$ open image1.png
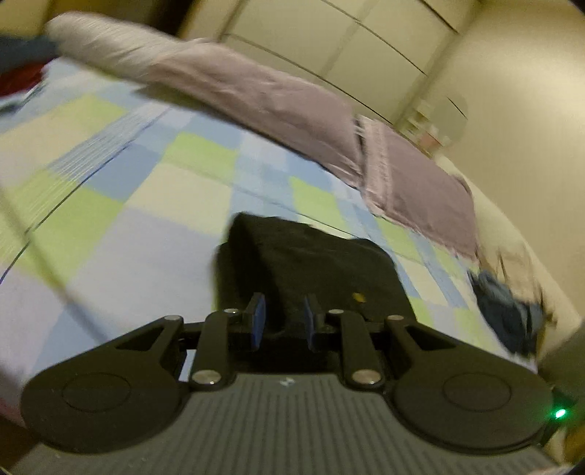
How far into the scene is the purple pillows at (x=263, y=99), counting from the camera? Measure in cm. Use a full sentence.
The purple pillows at (x=263, y=99) have a depth from the camera of 72.0 cm.
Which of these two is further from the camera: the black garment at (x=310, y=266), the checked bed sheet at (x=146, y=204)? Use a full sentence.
Looking at the black garment at (x=310, y=266) and the checked bed sheet at (x=146, y=204), the one further back is the checked bed sheet.
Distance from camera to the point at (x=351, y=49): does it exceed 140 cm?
yes
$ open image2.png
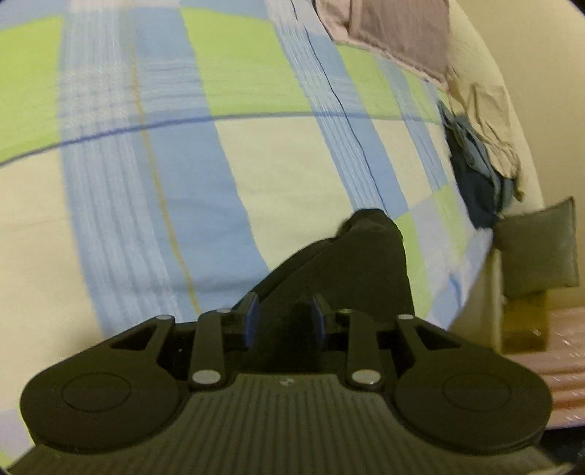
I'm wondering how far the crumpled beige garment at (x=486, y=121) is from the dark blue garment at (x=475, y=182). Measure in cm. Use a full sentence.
The Euclidean distance from the dark blue garment at (x=475, y=182) to the crumpled beige garment at (x=486, y=121) measures 33.8 cm.
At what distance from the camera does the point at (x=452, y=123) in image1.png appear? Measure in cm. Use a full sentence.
The point at (x=452, y=123) in image1.png is at a depth of 166.8 cm.
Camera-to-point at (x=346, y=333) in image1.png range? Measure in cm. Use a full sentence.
The photo places the point at (x=346, y=333) in image1.png at a depth of 8.4 cm.
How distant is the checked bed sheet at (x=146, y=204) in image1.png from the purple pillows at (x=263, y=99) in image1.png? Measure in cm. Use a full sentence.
The distance from the purple pillows at (x=263, y=99) in image1.png to the checked bed sheet at (x=146, y=204) in image1.png is 53.6 cm.
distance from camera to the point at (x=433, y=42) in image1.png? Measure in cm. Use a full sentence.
Measured from the camera, the point at (x=433, y=42) in image1.png is 172.6 cm away.
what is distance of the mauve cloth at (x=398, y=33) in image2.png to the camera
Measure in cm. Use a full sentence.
The photo places the mauve cloth at (x=398, y=33) in image2.png at a depth of 51.0 cm.
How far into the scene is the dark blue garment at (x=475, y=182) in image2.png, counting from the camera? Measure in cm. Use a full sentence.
The dark blue garment at (x=475, y=182) in image2.png has a depth from the camera of 61.2 cm.
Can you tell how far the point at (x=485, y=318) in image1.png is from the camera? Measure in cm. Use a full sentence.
Relative to the camera, the point at (x=485, y=318) in image1.png sits at a depth of 65.5 cm.
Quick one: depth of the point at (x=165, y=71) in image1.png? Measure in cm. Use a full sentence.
The distance between the camera and the point at (x=165, y=71) in image1.png comes out to 58.9 cm.
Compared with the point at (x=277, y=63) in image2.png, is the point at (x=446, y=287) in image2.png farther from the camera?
yes
